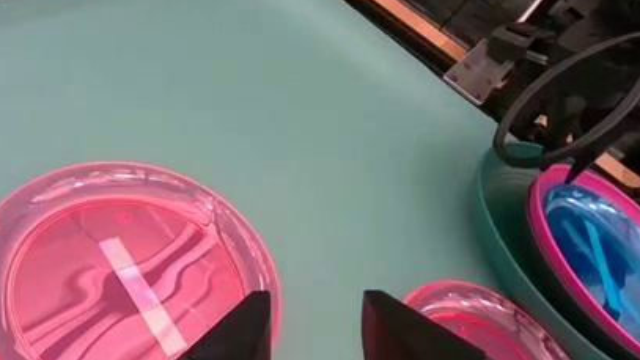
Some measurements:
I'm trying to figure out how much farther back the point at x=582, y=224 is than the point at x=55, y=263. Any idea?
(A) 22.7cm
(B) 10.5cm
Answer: A
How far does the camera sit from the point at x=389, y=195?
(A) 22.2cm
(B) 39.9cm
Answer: B
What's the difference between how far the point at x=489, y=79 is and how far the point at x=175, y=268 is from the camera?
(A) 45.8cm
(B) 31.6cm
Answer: B
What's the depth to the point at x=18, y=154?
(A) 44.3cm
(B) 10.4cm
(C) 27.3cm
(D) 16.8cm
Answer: C
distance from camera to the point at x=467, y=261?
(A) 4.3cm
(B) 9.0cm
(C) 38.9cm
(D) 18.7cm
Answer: C
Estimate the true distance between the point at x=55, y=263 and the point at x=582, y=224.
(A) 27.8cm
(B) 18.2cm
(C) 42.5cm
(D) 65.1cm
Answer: C
